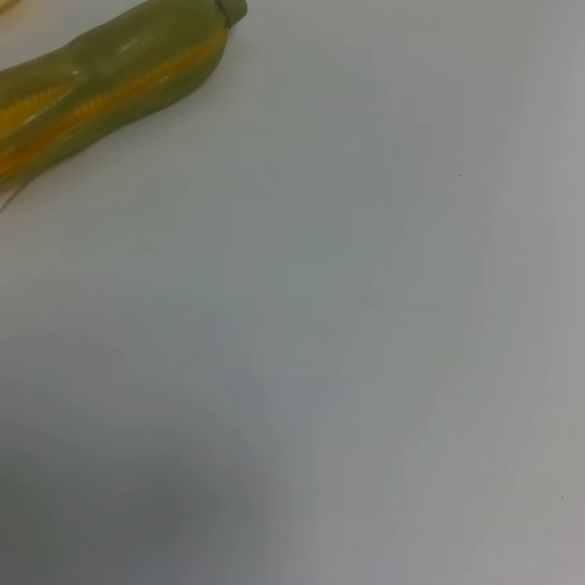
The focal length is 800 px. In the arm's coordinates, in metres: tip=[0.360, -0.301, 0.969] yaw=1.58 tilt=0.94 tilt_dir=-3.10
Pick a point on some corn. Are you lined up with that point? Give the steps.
Corn: at (51, 96)
Going straight down, the gripper lands: below the image
Gap right in the image ~ -0.118 m
Gap up in the image ~ 0.243 m
Image right, in the arm's axes = (cos(yaw), sin(yaw)) = (cos(1.58), sin(1.58)) = (-0.009, 1.000)
Image up, in the arm's axes = (-sin(yaw), cos(yaw)) = (-1.000, -0.009)
Move = gap right * image right + gap up * image up = -0.118 * (-0.009, 1.000) + 0.243 * (-1.000, -0.009) = (-0.242, -0.120) m
Goal = tip + move = (0.360, -0.301) + (-0.242, -0.120) = (0.118, -0.421) m
Length of the move = sqrt((-0.242)**2 + (-0.120)**2) = 0.270 m
Lined up (within 0.02 m)? 0.270 >= 0.02, so no
